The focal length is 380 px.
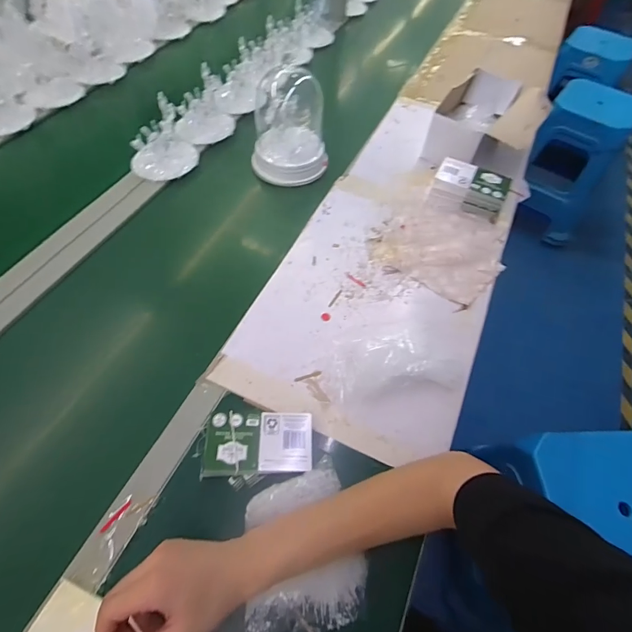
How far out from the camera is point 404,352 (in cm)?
51.5

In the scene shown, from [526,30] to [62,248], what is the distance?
1485 mm

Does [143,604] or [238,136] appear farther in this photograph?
[238,136]

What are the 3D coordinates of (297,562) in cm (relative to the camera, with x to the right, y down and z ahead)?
(-1.9, 24.2, 37.0)

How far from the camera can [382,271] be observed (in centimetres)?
64.3

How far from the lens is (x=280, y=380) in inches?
20.80

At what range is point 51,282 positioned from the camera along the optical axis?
619 millimetres

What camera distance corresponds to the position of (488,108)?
2.746 feet

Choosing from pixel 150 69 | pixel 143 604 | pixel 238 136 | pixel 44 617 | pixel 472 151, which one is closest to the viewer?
pixel 143 604

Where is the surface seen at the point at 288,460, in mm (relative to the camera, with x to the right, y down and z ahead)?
(-33, 172, 450)

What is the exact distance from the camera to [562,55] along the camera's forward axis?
5.880 ft

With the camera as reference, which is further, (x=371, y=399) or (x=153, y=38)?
(x=153, y=38)

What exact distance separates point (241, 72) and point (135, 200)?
39.1 centimetres

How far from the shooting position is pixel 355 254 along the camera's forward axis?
2.176 feet

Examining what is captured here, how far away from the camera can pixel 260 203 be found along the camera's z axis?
3.028 ft

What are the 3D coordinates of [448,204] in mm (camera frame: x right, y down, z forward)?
(260, -218, 737)

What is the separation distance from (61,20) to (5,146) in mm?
376

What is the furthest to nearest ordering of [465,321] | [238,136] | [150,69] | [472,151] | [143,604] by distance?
[150,69] → [238,136] → [472,151] → [465,321] → [143,604]

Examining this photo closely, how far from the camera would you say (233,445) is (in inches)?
17.87

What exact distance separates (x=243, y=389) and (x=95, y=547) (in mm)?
231

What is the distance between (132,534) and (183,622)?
138 millimetres

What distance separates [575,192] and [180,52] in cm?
159.1

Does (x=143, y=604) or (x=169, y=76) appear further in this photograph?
(x=169, y=76)
